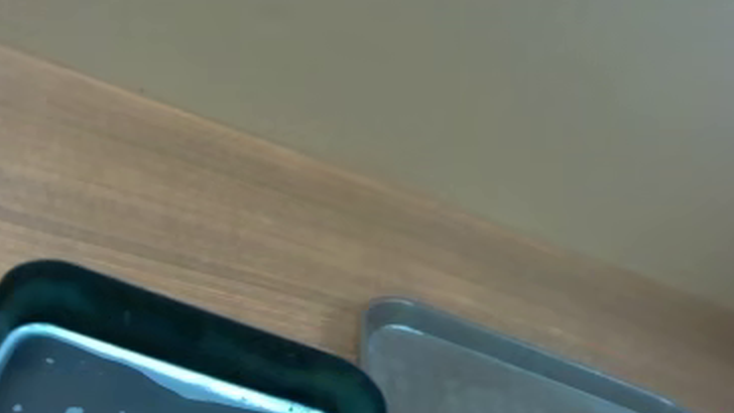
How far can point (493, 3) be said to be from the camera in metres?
0.58

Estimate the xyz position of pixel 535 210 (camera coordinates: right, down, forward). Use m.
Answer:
(0.174, 0.005, 0.704)

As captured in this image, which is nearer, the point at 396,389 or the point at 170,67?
the point at 396,389

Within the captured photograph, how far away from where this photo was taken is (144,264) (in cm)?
38.5

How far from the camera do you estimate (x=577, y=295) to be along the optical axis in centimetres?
64.3

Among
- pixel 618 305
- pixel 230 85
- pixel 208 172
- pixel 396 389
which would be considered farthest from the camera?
pixel 618 305

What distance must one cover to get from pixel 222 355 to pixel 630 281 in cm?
54.9

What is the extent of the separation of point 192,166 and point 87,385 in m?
0.25

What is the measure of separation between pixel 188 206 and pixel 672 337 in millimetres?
487

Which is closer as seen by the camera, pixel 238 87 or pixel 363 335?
pixel 363 335

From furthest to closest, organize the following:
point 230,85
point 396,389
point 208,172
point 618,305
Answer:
point 618,305, point 230,85, point 208,172, point 396,389

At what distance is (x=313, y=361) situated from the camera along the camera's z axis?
1.073 feet

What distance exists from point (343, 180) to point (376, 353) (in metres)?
0.24

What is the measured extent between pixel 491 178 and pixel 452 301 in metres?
0.20

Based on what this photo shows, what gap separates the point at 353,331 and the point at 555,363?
159 mm

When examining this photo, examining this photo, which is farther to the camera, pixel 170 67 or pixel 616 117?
pixel 616 117

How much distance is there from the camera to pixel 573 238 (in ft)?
2.39

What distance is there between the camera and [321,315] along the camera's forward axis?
1.394ft

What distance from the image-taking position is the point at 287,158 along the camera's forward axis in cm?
60.7

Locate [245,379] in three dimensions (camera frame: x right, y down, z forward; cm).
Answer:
(-6.3, 8.9, 32.8)

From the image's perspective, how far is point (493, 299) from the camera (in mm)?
554

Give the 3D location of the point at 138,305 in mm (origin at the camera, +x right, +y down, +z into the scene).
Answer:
(-112, 48, 310)

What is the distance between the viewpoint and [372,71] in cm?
60.0
